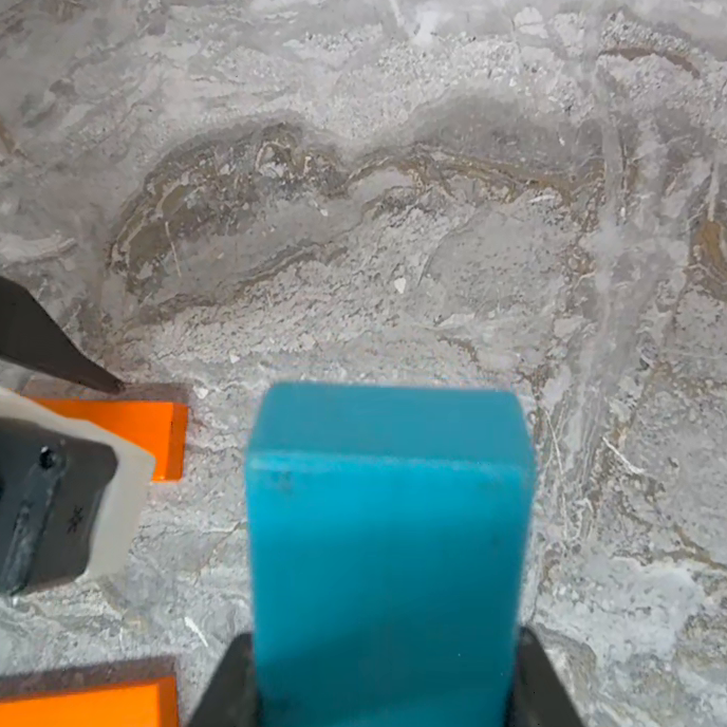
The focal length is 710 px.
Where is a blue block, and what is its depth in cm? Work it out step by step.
Position in the image: (387, 478)
Opposite edges: (255, 647), (514, 647)
Apparent size = 514 - 255 = 259 px
Physical size ≈ 2.8 cm
Depth = focal length × physical size / apparent size = 710 × 2.8 / 259 = 7.7 cm
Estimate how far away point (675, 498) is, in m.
0.254
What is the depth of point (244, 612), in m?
0.278
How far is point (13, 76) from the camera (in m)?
0.376
